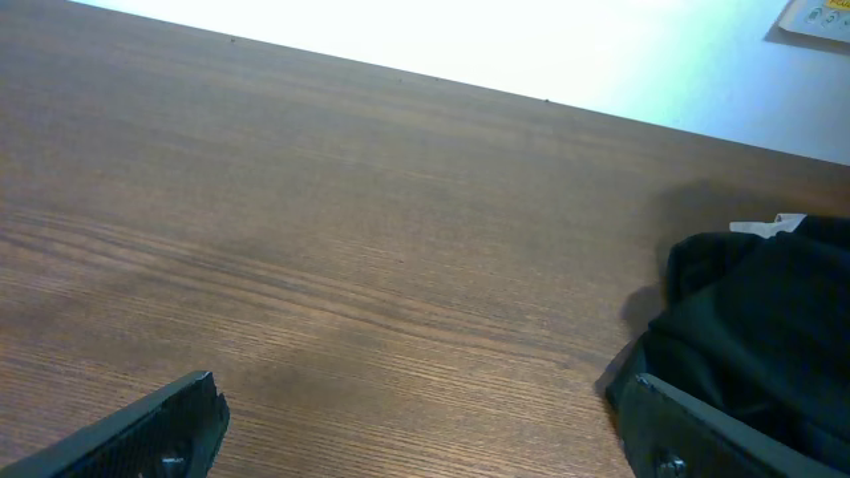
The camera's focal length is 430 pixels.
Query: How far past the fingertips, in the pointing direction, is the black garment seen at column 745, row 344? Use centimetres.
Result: 13.0 centimetres.
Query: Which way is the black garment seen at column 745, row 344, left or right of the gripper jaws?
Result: Right.
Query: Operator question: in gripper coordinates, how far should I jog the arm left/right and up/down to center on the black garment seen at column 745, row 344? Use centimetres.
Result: Right by 18.9 centimetres and down by 8.9 centimetres.
